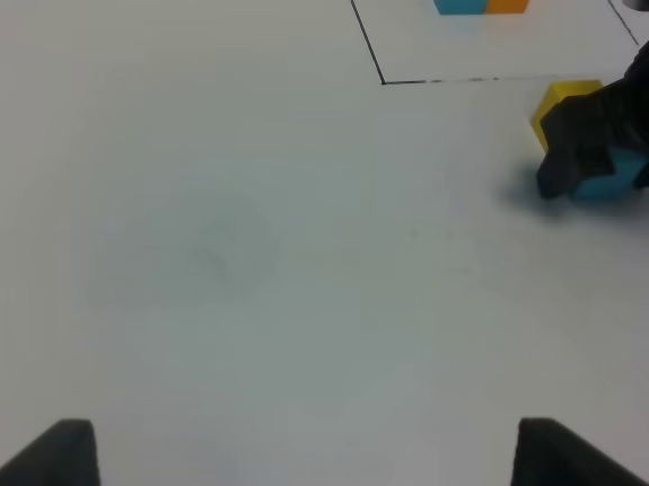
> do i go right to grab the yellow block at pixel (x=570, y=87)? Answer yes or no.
Yes
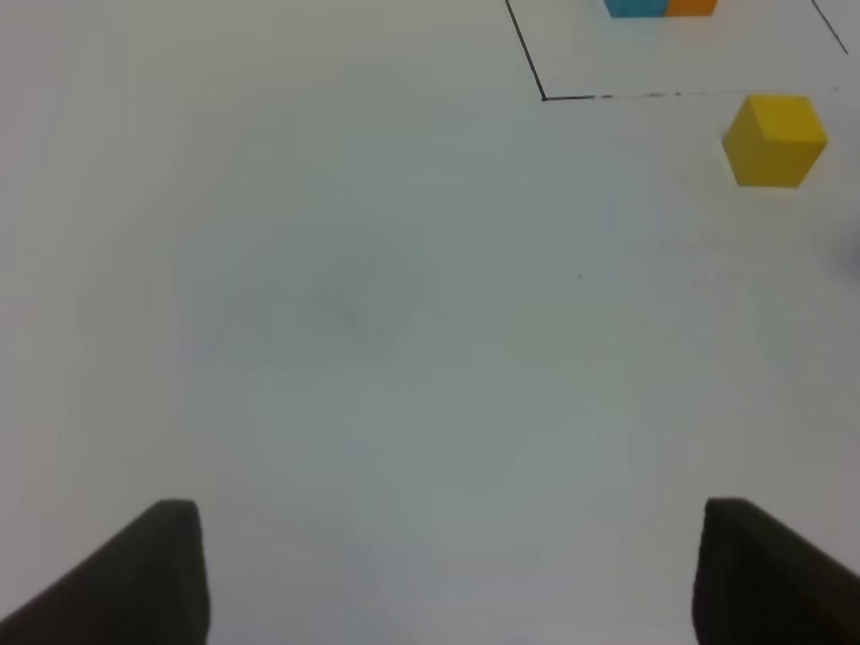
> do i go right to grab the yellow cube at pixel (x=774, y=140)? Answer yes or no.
Yes
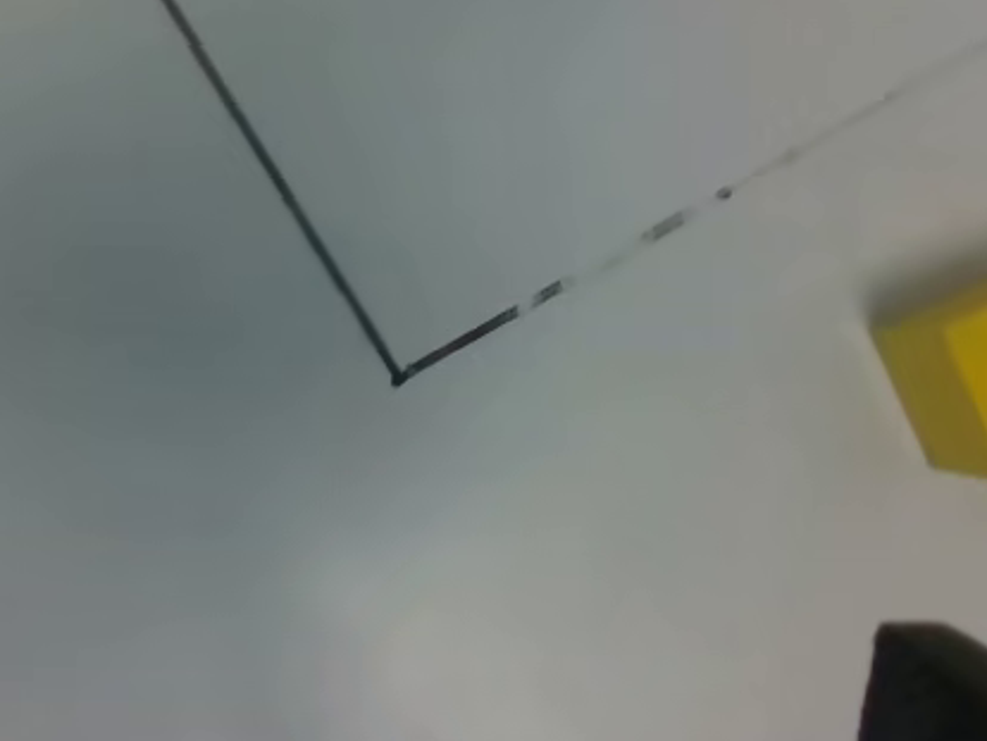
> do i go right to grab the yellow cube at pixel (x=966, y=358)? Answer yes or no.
Yes
